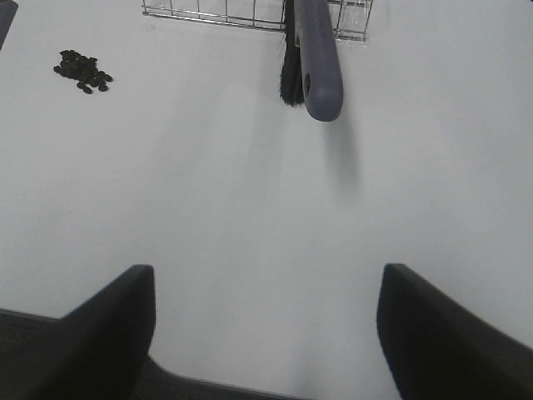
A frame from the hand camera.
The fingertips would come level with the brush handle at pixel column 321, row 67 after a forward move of 21.3 centimetres.
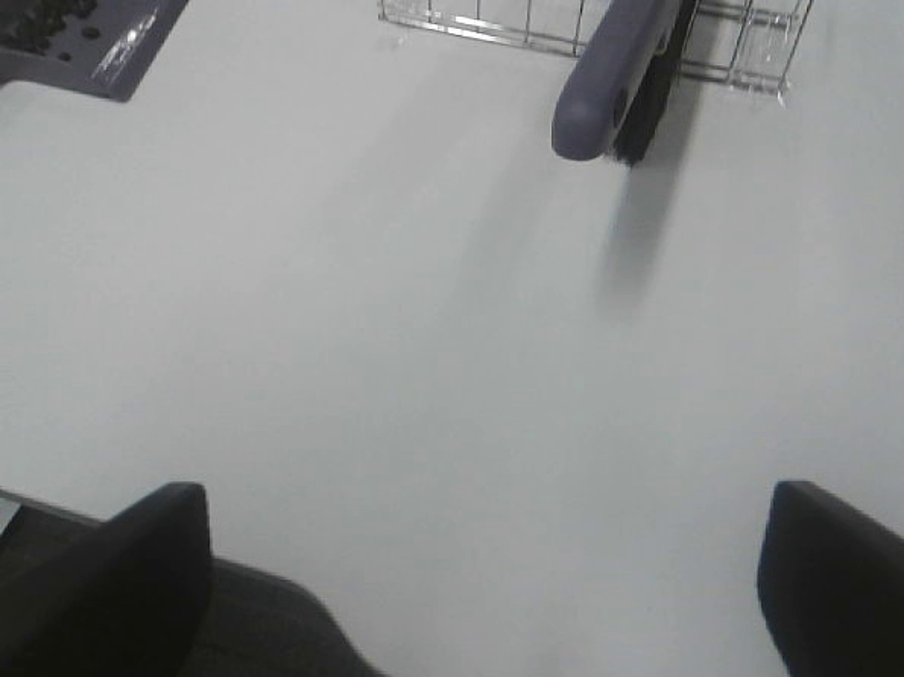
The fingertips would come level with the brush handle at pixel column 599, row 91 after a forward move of 25.2 centimetres.
